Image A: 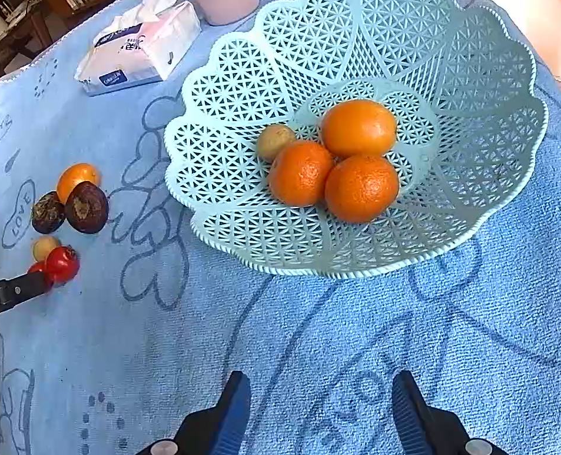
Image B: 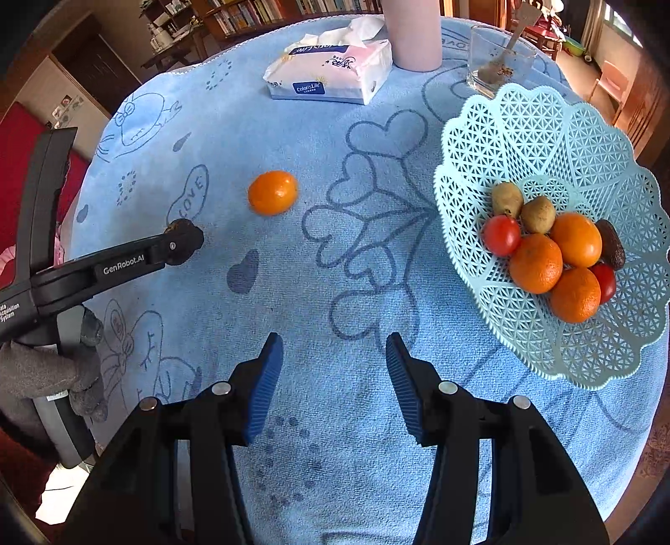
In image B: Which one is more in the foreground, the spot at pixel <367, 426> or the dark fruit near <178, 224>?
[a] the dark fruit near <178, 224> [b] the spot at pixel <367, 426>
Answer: [b]
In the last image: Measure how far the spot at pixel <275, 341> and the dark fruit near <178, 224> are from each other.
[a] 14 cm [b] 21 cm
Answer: [a]
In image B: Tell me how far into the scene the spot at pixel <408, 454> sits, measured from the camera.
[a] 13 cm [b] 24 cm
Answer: [a]
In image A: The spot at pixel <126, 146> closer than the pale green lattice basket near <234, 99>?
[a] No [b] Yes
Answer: [a]
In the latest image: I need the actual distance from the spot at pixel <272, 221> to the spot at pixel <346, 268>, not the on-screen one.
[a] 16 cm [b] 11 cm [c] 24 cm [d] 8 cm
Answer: [d]
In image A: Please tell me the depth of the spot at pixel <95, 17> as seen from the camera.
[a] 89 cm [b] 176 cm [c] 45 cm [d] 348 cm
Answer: [c]
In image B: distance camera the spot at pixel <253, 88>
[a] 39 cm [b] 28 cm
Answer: [b]
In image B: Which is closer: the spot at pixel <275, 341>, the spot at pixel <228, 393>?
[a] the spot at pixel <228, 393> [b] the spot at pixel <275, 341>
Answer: [a]
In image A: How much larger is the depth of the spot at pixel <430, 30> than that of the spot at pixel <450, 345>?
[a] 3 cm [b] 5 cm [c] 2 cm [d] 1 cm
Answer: [b]
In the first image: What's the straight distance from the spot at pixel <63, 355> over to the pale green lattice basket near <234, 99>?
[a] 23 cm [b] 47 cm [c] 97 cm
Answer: [a]
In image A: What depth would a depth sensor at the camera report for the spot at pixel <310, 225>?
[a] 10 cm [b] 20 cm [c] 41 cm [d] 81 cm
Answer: [b]
